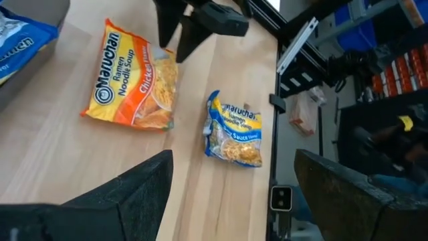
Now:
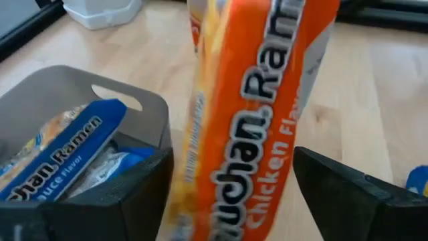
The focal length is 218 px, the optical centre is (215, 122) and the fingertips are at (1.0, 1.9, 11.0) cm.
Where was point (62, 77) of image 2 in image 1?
out of view
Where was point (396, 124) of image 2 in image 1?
[217, 69]
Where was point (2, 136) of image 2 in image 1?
out of view
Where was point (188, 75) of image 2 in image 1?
out of view
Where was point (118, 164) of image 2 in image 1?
[18, 28]
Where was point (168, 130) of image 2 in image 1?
[63, 20]
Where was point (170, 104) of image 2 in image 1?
out of view
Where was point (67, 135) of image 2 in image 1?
out of view
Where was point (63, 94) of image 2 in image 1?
out of view
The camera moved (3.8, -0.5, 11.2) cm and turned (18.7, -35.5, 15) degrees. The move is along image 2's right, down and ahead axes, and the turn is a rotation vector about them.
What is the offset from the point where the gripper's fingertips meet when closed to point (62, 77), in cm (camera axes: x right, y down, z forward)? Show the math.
In image 1: out of view, so can't triangulate
Depth ≈ 19.9 cm
Right of the camera ≈ -14.2 cm
Down from the camera ≈ -4.2 cm
Offset = (right, down, depth) - fingertips = (-14.2, -4.2, 19.9) - (1.0, 1.9, 11.0) = (-15.2, -6.1, 8.9) cm
If I closed now, would that point be between the fingertips? no
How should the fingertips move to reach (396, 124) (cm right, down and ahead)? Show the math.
In image 1: (217, 69)
Lens distortion: small
Corrected for the turn = (217, 69) rotated by (-18.7, 35.5, -15) degrees = (363, 120)
Parallax in x = 363 - 396 = -33 px
Pixels from centre = 363 - 215 = 148 px
Depth = (focal length · move right - pixels from centre · move ahead) / parallax = (218 · 3.8 - 148 · 11.2) / (-33) = (828.4 - 1657.6) / (-33) = -829.2 / (-33) = 25.1 cm
Right of the camera ≈ 21.1 cm
Down from the camera ≈ 0.2 cm
Offset = (right, down, depth) - fingertips = (21.1, 0.2, 25.1) - (1.0, 1.9, 11.0) = (20.1, -1.7, 14.1) cm
If I closed now, would that point be between the fingertips? no
